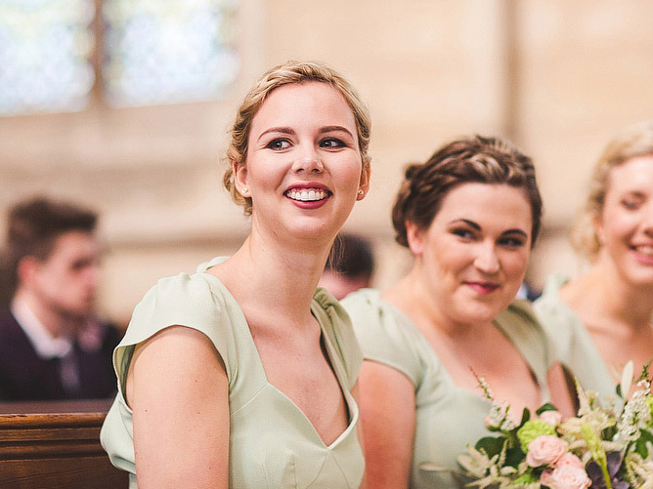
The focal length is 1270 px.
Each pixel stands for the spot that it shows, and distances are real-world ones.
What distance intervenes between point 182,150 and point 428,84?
6.09ft

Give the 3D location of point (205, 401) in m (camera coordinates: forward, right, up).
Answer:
(2.13, -0.20, -0.26)

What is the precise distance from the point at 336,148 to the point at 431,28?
5620 mm

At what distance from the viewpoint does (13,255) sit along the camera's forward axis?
553 cm

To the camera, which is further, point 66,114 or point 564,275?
point 66,114

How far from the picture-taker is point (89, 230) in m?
5.53

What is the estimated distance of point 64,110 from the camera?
920cm

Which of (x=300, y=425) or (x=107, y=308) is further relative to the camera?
(x=107, y=308)

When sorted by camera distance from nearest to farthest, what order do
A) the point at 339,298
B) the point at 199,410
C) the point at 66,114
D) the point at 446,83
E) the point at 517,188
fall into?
1. the point at 199,410
2. the point at 517,188
3. the point at 339,298
4. the point at 446,83
5. the point at 66,114

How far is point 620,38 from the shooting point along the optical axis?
7.49m

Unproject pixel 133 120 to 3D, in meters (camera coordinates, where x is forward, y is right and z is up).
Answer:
(8.95, -1.37, 0.88)

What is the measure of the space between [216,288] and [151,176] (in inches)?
255

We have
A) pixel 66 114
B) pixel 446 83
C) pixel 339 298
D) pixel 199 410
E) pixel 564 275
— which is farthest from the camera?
pixel 66 114

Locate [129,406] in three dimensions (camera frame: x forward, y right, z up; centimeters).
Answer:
(225, -35, -29)

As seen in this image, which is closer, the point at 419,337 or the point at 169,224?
the point at 419,337

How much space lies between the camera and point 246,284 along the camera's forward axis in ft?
7.73

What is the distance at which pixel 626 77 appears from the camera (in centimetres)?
748

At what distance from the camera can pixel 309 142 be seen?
2.30 m

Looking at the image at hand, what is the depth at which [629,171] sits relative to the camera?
3387 millimetres

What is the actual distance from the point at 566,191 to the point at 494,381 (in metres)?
4.88

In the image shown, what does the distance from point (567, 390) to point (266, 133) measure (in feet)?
3.79

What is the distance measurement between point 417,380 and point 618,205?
3.02 ft

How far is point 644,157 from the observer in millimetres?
3372
